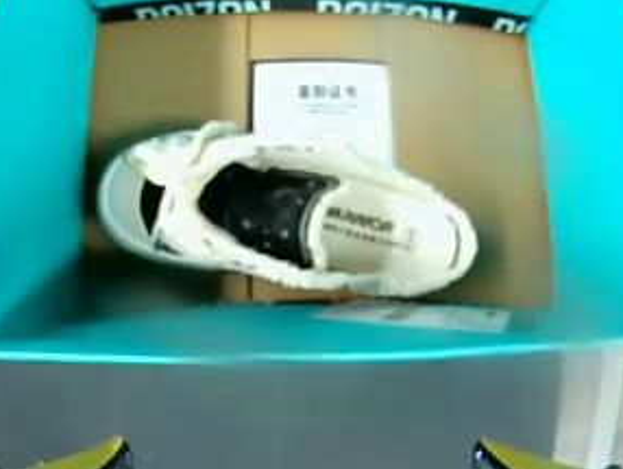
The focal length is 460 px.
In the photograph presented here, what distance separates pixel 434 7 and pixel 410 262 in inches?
8.59

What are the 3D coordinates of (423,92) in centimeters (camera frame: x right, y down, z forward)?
(9.1, -11.8, 36.0)

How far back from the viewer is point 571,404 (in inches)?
13.61

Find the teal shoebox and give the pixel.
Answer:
(25, 164)

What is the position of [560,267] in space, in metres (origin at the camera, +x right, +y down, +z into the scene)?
(0.201, 0.022, 0.334)

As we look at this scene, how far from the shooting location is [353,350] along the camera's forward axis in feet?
0.640

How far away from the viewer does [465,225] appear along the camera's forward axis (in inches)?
11.85

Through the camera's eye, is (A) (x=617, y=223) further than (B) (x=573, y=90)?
No

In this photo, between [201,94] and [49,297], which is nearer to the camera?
[49,297]

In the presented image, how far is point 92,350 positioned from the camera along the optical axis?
197 mm

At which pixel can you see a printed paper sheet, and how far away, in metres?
(316, 107), 0.361 metres

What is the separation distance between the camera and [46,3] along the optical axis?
0.263 meters

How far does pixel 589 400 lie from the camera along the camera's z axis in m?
0.355

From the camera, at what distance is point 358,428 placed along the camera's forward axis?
33.5 centimetres

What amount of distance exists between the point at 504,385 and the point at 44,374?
387mm

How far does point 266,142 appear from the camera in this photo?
0.257 meters

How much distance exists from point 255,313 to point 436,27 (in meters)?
0.282

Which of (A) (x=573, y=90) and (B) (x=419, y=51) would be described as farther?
(B) (x=419, y=51)

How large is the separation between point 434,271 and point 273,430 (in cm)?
17.2
